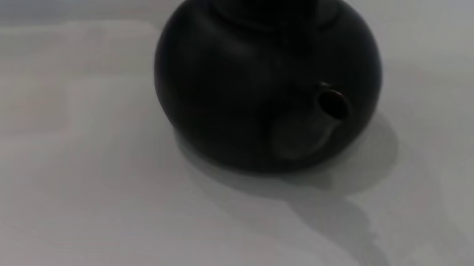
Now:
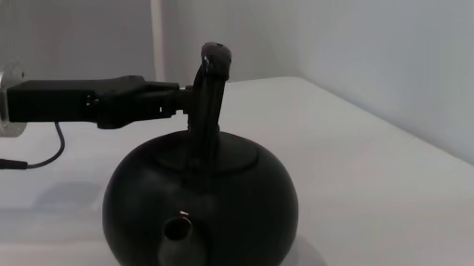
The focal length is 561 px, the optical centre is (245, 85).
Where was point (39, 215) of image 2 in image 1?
[65, 32]
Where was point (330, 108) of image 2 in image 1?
out of view
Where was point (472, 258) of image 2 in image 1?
out of view
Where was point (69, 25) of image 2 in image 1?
out of view
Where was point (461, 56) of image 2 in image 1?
out of view
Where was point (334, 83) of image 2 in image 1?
out of view
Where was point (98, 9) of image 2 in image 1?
out of view
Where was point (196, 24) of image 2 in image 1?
out of view
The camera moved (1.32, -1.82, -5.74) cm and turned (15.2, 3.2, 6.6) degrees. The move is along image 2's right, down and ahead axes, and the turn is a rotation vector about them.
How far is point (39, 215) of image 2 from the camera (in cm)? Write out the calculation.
In image 1: (65, 32)
Lens distortion: small
With the camera's turn undone = (65, 32) rotated by (-15.2, -3.2, -6.6) degrees = (30, 206)
Shift in x = 30 − 39 = -9 px, too small to triangulate
Depth by eye ≈ 48.3 cm
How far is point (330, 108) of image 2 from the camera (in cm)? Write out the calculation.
In image 1: out of view, so can't triangulate
Depth by eye ≈ 73.0 cm
